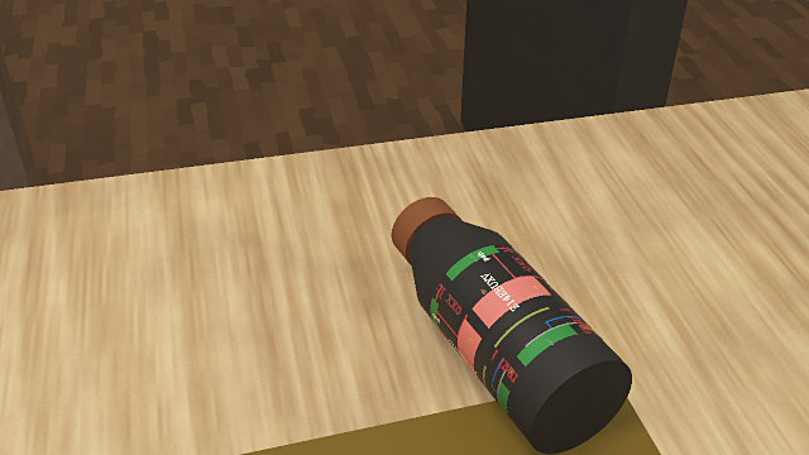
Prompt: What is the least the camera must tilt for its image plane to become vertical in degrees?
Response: 39

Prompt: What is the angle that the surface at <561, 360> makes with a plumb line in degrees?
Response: 73

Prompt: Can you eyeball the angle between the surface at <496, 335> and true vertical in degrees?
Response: 43

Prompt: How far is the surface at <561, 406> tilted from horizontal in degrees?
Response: 90

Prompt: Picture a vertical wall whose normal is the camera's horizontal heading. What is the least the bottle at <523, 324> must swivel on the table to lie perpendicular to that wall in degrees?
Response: 29

